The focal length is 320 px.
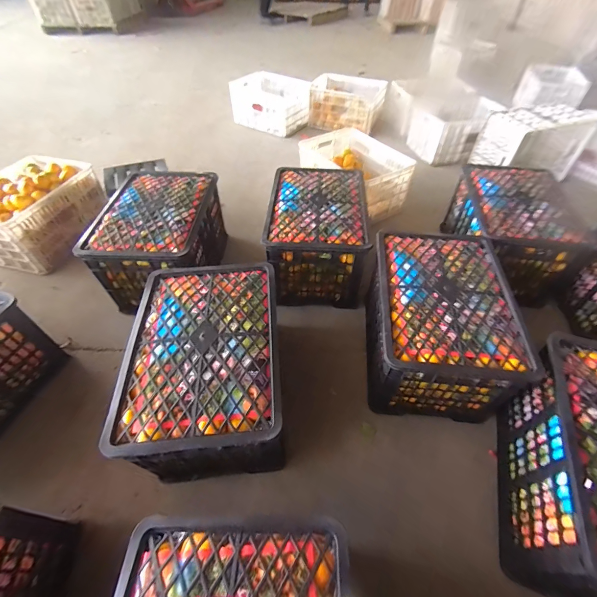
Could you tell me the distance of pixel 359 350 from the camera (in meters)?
1.090

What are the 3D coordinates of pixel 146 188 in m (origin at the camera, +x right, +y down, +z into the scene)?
(-0.574, -0.415, 1.204)

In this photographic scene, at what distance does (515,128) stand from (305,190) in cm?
118.5

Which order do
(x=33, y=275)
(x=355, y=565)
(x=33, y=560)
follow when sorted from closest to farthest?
(x=33, y=560), (x=355, y=565), (x=33, y=275)

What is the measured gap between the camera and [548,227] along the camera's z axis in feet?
3.450

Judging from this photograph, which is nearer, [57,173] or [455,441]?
[455,441]

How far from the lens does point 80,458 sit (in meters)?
0.949

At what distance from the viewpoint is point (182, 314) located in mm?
828

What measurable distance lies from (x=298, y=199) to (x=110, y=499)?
1.069 meters

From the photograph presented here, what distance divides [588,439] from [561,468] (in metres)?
0.079

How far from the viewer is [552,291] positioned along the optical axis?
4.066 feet

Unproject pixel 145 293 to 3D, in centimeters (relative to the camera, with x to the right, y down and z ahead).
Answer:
(-42.1, -1.5, 88.1)

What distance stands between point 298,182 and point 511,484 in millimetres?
1150

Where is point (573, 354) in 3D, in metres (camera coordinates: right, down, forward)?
(0.668, 0.137, 0.762)

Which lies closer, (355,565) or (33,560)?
(33,560)

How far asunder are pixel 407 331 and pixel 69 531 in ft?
3.010

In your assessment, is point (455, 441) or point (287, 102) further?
point (287, 102)

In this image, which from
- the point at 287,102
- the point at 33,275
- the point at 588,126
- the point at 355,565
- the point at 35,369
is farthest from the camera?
the point at 287,102

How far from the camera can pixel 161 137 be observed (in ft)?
6.459

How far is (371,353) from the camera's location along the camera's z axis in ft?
3.466

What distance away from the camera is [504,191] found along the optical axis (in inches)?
46.84

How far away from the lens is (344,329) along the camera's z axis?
1156 mm

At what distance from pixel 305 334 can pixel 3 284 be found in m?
1.350
